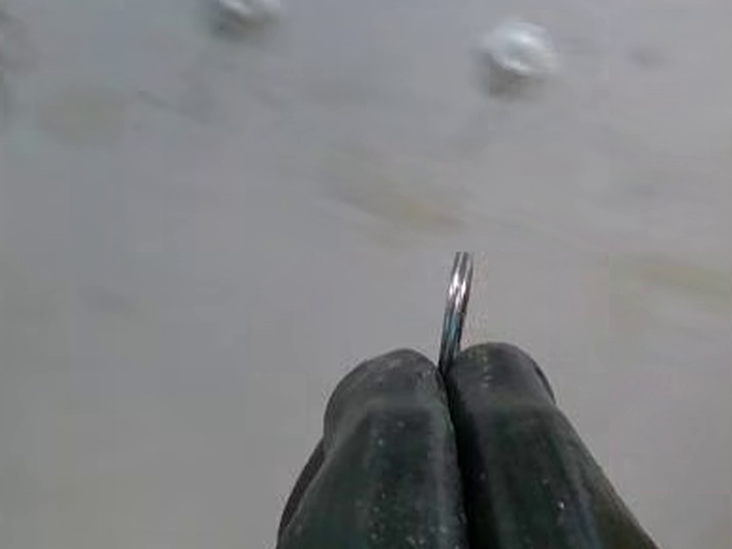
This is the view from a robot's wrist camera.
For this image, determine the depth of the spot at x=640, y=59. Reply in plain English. About 24 inches.
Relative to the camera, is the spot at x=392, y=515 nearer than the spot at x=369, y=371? yes
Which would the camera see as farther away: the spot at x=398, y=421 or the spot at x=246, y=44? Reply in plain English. the spot at x=246, y=44
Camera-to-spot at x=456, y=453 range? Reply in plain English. Looks like 3 inches.
